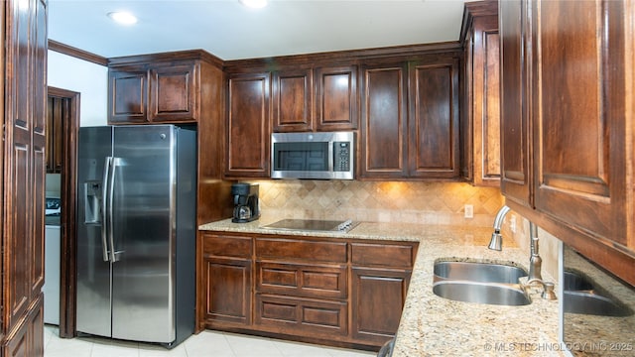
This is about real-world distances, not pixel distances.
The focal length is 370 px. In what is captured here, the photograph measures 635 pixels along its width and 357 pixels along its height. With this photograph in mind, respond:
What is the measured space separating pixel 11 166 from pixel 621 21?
1580 mm

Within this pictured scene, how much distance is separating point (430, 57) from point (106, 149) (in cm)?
267

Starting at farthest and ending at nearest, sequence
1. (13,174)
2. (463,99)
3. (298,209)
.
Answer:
1. (298,209)
2. (463,99)
3. (13,174)

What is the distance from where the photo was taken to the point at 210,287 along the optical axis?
3189 millimetres

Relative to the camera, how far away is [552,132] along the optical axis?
0.66 metres

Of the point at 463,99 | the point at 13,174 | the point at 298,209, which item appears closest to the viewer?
the point at 13,174

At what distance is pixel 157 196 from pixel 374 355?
2.05 meters

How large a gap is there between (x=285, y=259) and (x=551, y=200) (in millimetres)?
2503

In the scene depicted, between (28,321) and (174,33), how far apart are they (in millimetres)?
2048

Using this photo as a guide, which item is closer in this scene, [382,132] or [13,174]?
[13,174]

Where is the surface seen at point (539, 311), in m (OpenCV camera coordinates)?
(0.76, 0.46, 1.27)

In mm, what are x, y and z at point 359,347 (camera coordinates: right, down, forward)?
(325, 1305, 2867)

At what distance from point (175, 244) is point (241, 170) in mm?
873

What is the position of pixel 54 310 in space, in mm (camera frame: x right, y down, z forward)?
(-2295, 1154, 3238)

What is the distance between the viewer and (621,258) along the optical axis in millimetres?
428

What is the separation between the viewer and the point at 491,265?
1969 mm

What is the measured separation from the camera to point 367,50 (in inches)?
120

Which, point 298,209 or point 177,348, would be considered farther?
point 298,209

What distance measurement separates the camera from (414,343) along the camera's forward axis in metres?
1.02

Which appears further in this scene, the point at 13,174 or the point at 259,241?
the point at 259,241

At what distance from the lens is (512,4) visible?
98cm

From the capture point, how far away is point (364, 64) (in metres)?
3.11

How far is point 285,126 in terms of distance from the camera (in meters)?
3.29
